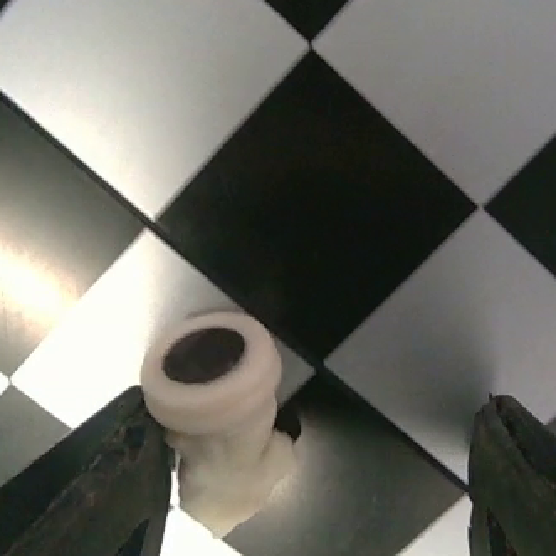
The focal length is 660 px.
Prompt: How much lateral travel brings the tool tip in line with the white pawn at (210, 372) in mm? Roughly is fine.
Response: left by 15 mm

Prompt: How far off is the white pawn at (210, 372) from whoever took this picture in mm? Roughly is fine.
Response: 85 mm

